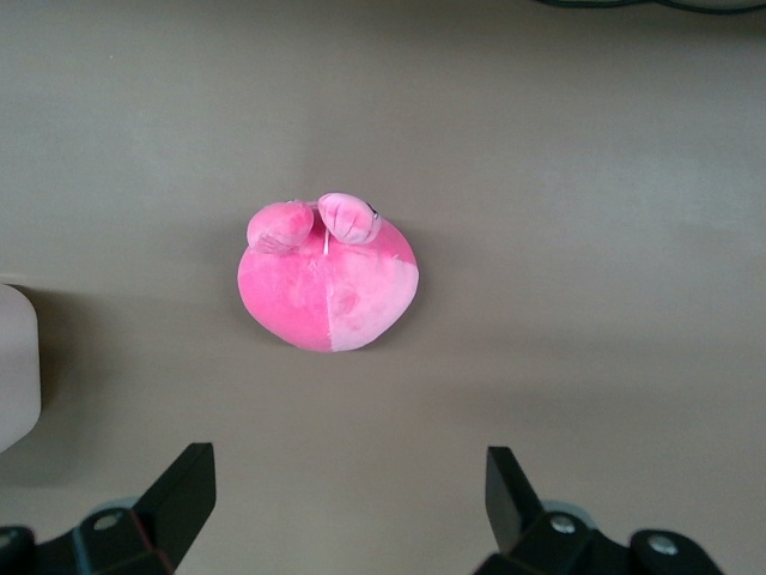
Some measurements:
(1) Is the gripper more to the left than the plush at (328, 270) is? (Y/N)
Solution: N
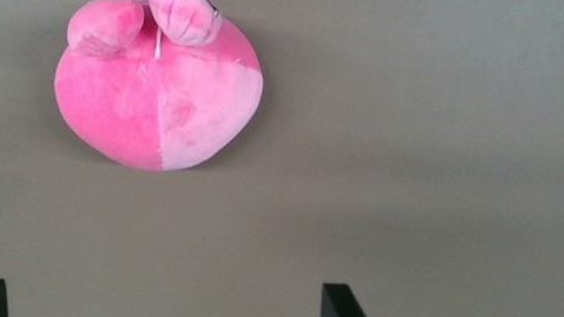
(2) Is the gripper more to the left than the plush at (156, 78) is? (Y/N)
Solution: N
